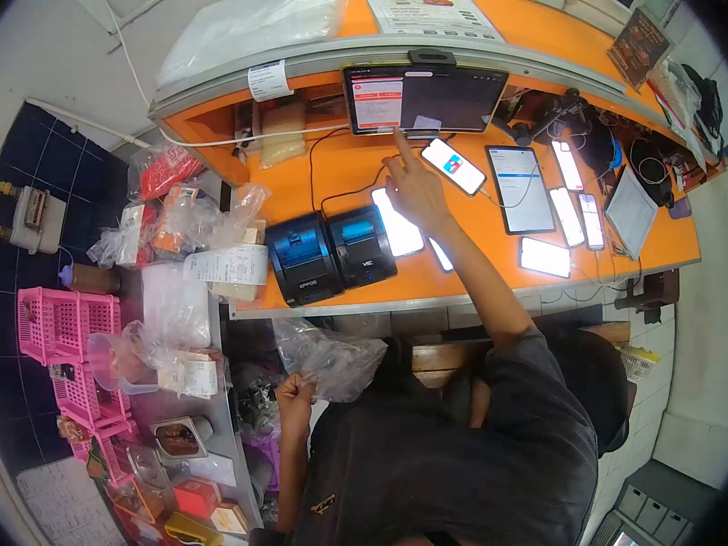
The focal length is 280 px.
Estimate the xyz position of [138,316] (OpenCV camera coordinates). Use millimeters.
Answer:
(-716, 141, 673)

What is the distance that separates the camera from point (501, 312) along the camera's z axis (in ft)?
1.211

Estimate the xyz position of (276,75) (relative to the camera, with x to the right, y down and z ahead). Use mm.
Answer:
(-119, -277, 308)

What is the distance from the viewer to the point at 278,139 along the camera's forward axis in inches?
24.72

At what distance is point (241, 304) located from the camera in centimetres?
59.9

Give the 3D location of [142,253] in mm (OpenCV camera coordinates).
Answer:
(-609, -53, 598)

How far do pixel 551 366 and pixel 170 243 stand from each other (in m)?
0.791

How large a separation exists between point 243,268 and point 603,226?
0.959 m

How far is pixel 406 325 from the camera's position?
1.390m

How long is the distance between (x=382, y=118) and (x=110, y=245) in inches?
29.60

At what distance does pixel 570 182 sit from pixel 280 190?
2.632 feet

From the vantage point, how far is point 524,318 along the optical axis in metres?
0.361

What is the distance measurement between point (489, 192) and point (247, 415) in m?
1.055

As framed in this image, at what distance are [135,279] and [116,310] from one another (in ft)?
0.399

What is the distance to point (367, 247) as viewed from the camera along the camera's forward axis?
1.774ft

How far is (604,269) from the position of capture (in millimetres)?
581

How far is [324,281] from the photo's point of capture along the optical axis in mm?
539

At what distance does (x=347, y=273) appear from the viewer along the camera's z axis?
1.786 feet
